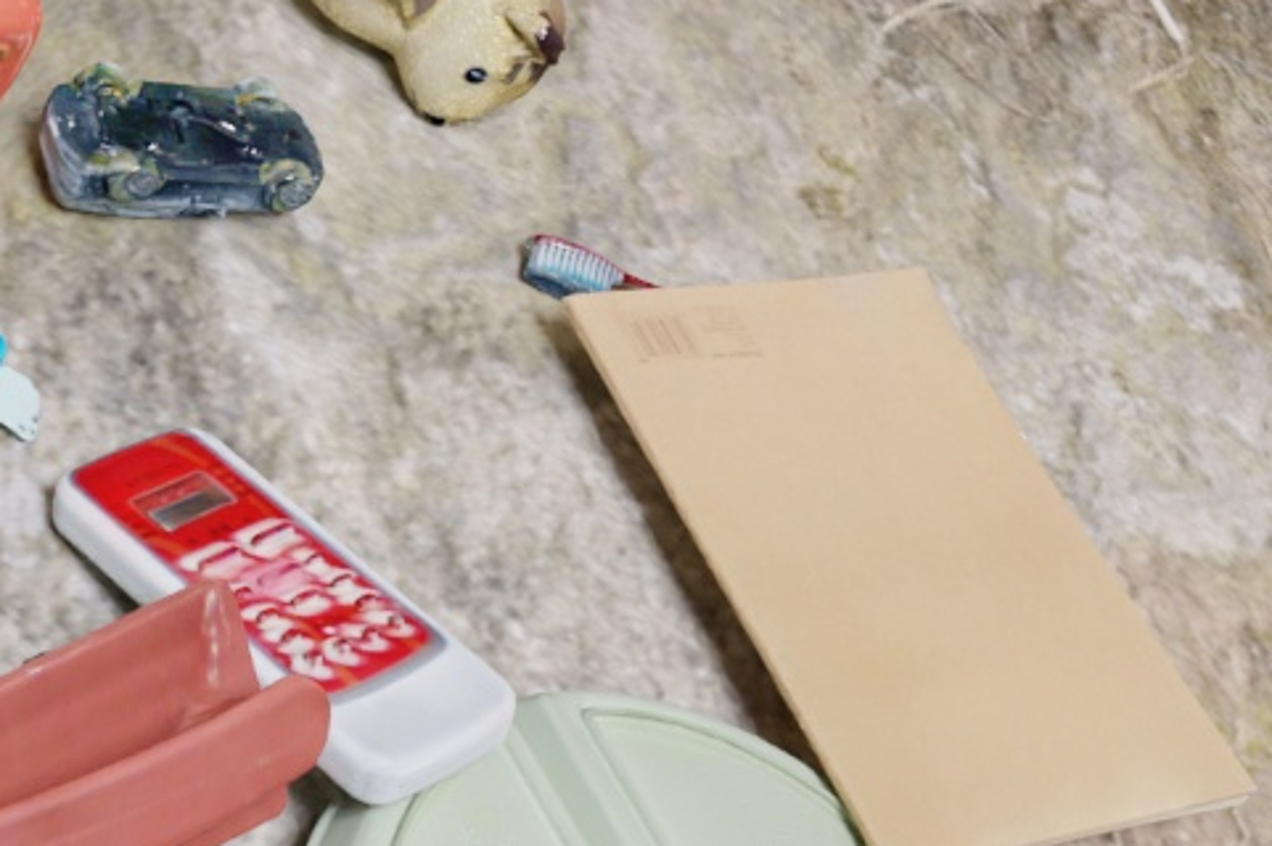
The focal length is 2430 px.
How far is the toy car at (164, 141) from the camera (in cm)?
73.1
